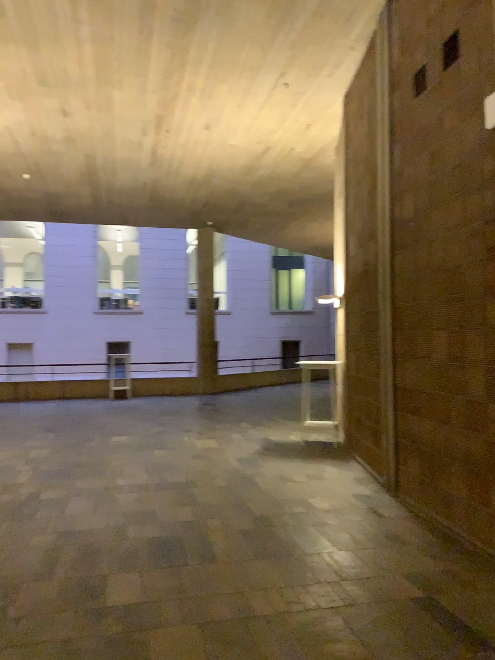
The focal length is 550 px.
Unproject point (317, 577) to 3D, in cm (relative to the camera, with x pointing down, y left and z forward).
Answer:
(157, -44, 338)

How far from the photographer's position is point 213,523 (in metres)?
4.36

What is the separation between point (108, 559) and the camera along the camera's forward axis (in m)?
3.66

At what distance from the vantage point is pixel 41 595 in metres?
3.18

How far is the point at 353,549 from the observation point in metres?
3.83

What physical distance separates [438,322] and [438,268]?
0.42m

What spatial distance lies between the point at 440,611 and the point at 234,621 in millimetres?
1121

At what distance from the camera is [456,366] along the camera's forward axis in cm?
411

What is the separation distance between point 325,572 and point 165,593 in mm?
1002

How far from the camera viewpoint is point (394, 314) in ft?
16.0

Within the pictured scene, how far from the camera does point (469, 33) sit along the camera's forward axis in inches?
155

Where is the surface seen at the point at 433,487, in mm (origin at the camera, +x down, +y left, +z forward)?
(1293, -1468, 4316)

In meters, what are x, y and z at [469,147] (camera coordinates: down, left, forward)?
(-1.29, -1.63, 4.02)

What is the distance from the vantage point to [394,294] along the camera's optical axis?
15.9ft

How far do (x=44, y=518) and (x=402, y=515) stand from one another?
9.66 ft

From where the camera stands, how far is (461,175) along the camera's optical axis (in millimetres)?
4086
